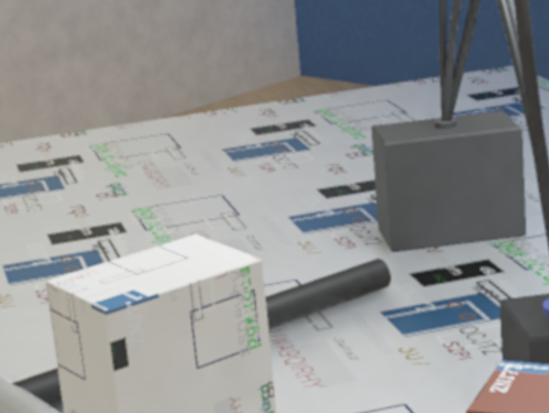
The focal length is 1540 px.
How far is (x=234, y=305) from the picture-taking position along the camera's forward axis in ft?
2.816

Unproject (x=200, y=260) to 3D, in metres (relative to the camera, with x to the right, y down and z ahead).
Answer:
(-0.041, 0.030, 0.870)

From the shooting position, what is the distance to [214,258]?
87.0 cm

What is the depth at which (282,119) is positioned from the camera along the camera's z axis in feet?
5.794

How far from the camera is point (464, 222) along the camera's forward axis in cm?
130.3

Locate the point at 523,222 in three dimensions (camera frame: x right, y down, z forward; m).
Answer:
(0.212, 0.014, 1.309)

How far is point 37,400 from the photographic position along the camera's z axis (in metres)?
1.020

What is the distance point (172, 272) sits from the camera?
85.5cm

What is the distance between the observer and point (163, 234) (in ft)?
4.615

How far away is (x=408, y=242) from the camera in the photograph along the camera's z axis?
4.273 ft

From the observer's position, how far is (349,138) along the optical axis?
1661mm

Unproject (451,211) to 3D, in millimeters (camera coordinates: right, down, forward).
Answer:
(149, 4, 1299)
